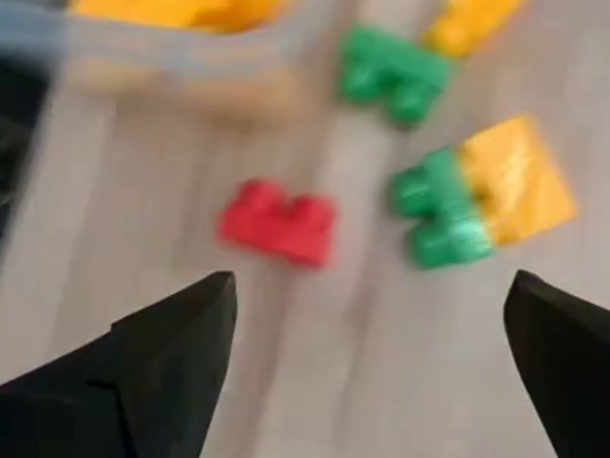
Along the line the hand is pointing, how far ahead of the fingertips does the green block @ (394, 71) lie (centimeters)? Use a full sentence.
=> The remaining forward travel before the fingers are even with the green block @ (394, 71) is 19.0 cm.
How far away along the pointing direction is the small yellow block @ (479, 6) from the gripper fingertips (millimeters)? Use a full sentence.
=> In the pointing direction, the distance still to close between the jaws and the small yellow block @ (479, 6) is 202 mm.
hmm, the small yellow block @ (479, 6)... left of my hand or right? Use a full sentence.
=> To line up with the small yellow block @ (479, 6), the gripper must shift right.
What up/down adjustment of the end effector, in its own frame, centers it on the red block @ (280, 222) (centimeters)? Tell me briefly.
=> It's 4.7 cm down in the gripper's frame.
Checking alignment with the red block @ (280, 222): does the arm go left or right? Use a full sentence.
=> The side of the gripper that the red block @ (280, 222) is on is the left.
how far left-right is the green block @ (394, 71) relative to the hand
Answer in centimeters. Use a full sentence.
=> The arm's lateral step to align the jaws with the green block @ (394, 71) is 2.6 cm to the right.
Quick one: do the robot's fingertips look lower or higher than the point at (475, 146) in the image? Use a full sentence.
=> In the image, the robot's fingertips appear lower than the point at (475, 146).
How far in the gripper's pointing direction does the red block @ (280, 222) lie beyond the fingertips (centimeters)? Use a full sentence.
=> The gripper's remaining advance to be level with the red block @ (280, 222) is 15.3 cm.
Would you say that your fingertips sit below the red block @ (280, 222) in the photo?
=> Yes.
